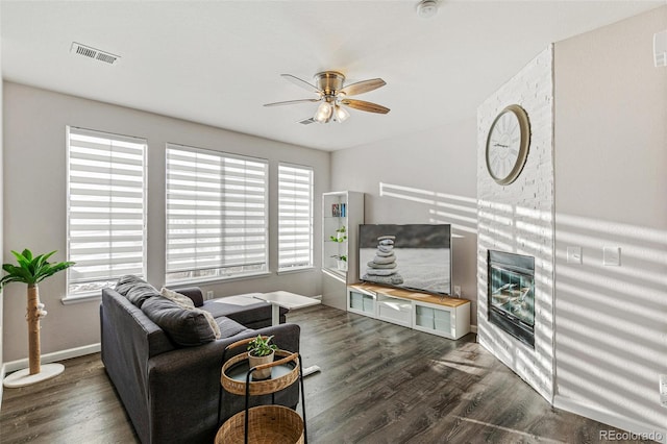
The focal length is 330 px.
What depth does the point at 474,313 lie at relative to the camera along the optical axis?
4.11 metres

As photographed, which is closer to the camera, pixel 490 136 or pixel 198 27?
pixel 198 27

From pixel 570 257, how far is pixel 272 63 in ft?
9.10

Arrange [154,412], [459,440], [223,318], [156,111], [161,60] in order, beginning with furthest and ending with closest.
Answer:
[156,111] > [223,318] > [161,60] > [459,440] > [154,412]

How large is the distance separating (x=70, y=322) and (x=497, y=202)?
4549mm

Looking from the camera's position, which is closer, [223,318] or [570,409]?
[570,409]

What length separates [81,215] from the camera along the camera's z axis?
11.4 feet

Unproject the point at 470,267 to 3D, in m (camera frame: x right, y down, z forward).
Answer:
(1.73, 0.57, 4.16)

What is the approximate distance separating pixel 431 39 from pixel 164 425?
2997 millimetres

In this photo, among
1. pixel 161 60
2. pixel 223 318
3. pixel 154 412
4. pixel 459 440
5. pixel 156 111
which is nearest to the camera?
pixel 154 412

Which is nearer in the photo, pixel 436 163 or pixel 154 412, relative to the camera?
pixel 154 412

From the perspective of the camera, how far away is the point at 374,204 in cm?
535

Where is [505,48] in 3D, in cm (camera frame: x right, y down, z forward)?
(133, -134, 255)

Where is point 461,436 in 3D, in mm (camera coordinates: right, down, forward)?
(841, 1410, 2174)

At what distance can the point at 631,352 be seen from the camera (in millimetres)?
2188

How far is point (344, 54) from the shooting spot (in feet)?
8.53

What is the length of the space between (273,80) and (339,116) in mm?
701

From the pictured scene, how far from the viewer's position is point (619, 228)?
224 cm

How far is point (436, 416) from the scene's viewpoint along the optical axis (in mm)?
2389

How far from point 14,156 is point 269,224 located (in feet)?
9.65

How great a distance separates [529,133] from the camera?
2854mm

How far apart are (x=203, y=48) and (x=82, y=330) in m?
3.13

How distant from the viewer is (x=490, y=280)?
3.55 m
